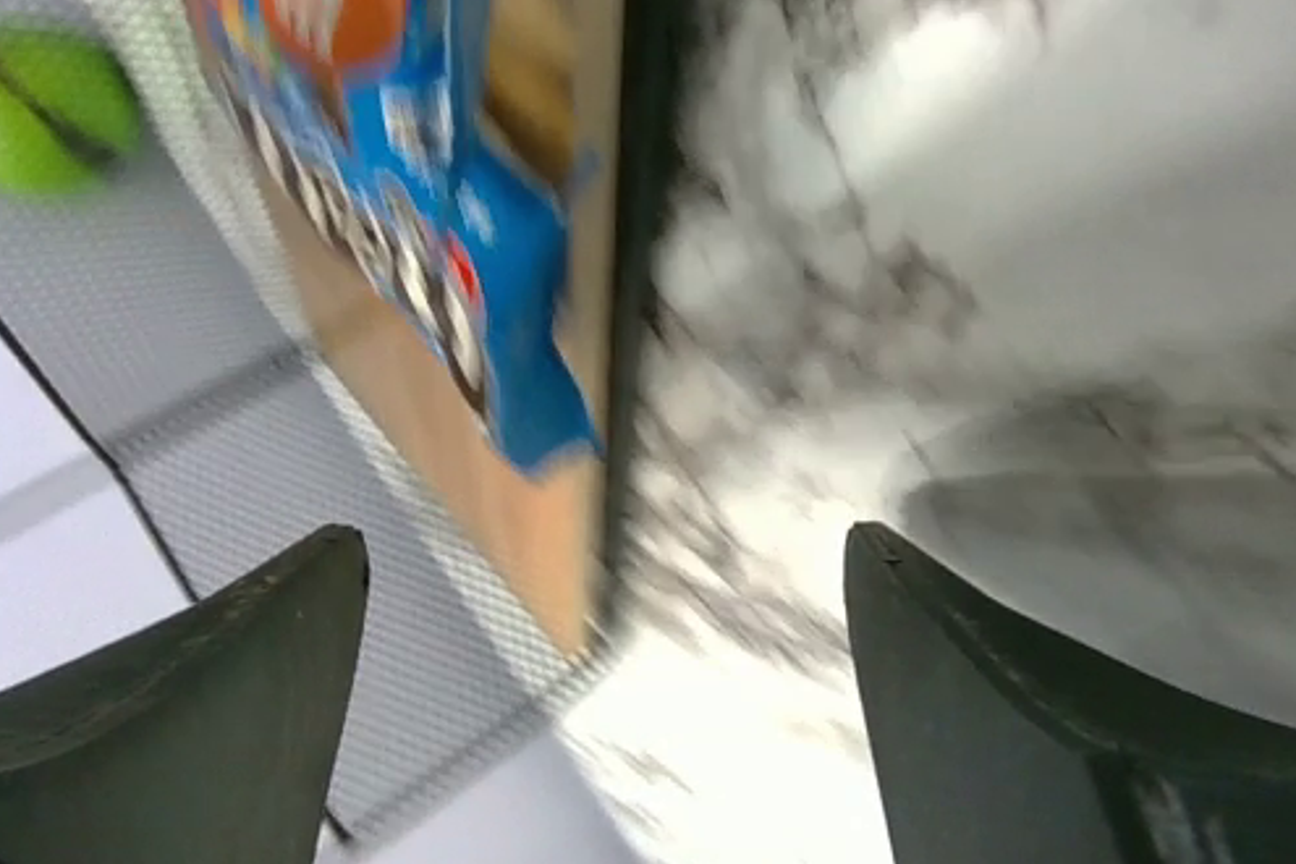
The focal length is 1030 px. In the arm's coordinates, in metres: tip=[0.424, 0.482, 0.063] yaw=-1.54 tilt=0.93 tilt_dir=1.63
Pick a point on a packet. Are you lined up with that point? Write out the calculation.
Packet: at (336, 30)
Where the gripper would land if it went straight down: (790, 427)
Gap right in the picture ~ -0.046 m
Gap up in the picture ~ 0.061 m
Picture right, in the arm's axes = (cos(yaw), sin(yaw)) = (cos(-1.54), sin(-1.54)) = (0.031, -1.000)
Picture up, in the arm's axes = (-sin(yaw), cos(yaw)) = (1.000, 0.031)
Move = gap right * picture right + gap up * picture up = -0.046 * (0.031, -1.000) + 0.061 * (1.000, 0.031) = (0.060, 0.048) m
Target = tip + move = (0.424, 0.482) + (0.060, 0.048) = (0.484, 0.530) m
Length of the move = sqrt(0.060**2 + 0.048**2) = 0.077 m
Lined up (within 0.02 m)? 0.077 >= 0.02, so no
